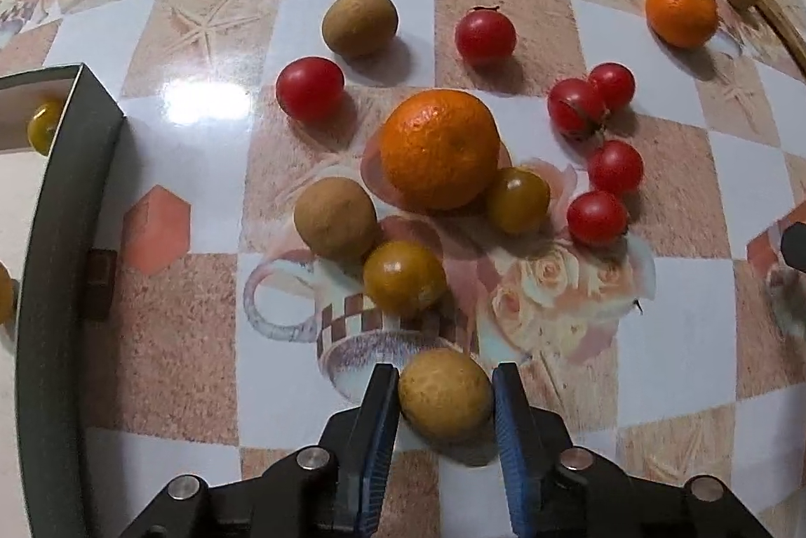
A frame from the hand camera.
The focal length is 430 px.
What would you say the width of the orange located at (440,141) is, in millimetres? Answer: Maybe 35 millimetres.
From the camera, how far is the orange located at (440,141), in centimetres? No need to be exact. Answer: It's roughly 12 centimetres from the lens.
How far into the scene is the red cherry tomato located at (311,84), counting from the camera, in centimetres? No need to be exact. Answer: It's about 13 centimetres away.
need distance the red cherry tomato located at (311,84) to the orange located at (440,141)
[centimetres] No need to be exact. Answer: 5 centimetres
